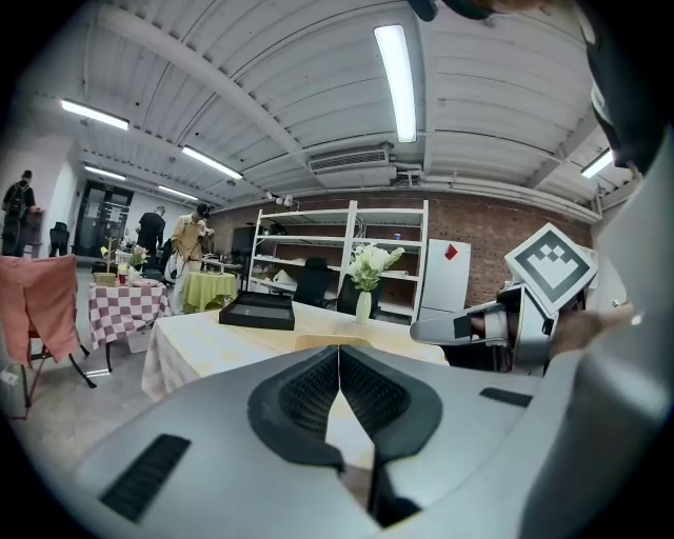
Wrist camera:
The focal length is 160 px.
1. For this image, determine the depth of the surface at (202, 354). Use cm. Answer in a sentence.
The z-distance from the camera to the surface at (202, 354) is 22.9 centimetres.
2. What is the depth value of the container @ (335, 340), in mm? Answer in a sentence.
The depth of the container @ (335, 340) is 343 millimetres.
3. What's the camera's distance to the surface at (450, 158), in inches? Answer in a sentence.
The range from the camera to the surface at (450, 158) is 69.7 inches.
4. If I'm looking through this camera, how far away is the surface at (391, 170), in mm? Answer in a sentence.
In camera coordinates, the surface at (391, 170) has a depth of 2025 millimetres.
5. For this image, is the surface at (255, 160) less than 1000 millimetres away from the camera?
nope
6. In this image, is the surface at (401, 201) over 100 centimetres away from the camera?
yep
